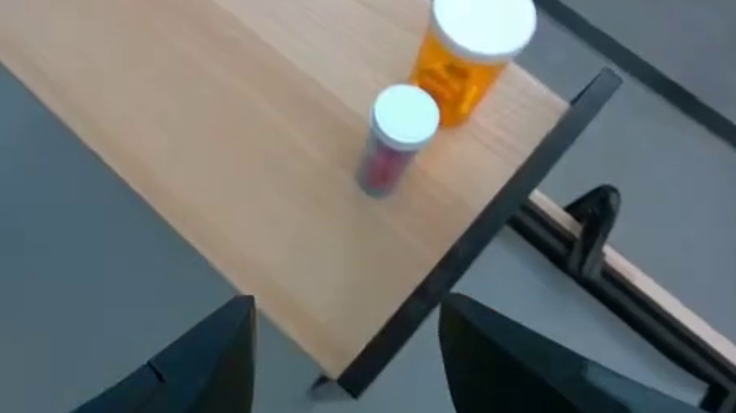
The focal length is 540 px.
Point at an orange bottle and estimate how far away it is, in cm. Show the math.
Location: (482, 22)
Endpoints: (431, 15), (501, 71)
Apparent size = √((501 − 431)² + (71 − 15)²) = 90 px
True size ≈ 3.8 cm
Distance from the camera = focal length × true size ÷ apparent size = 540 × 3.8 ÷ 90 = 22.8 cm
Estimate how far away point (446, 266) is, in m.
0.221
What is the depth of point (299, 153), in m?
0.269
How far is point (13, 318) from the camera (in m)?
0.378
